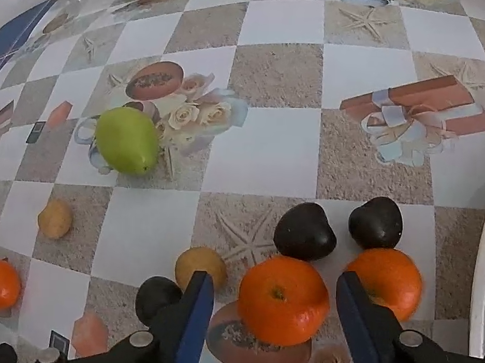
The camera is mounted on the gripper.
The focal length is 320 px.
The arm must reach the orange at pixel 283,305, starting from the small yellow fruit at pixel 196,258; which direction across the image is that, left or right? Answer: Right.
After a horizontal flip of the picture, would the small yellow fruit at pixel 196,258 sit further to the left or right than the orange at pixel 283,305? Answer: Right.
